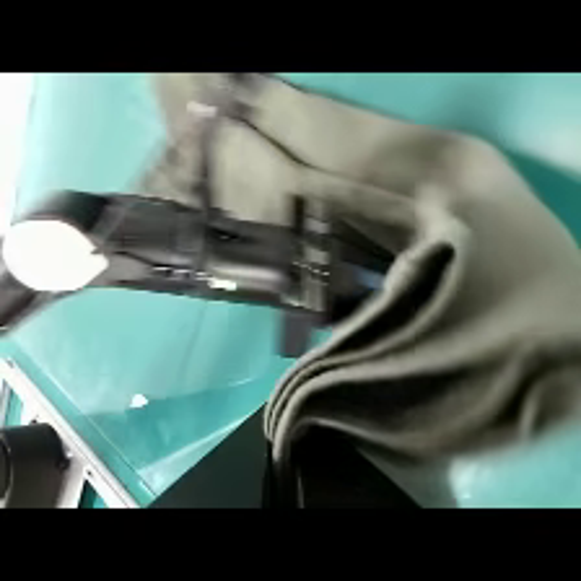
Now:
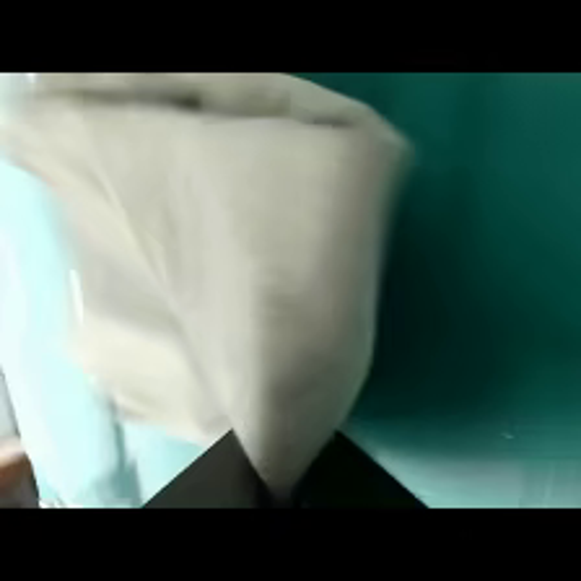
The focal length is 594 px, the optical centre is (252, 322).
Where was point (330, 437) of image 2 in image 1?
on the gripper
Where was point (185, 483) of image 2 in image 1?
on the gripper
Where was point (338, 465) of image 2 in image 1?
on the gripper
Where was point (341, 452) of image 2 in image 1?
on the gripper
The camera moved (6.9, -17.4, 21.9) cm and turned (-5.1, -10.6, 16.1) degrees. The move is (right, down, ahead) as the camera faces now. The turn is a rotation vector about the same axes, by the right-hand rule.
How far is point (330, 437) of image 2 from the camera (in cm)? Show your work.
In image 1: it moves with the camera, so can't triangulate
Estimated depth: about 14.0 cm
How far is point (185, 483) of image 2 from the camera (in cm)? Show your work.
In image 1: it moves with the camera, so can't triangulate
Estimated depth: about 11.6 cm
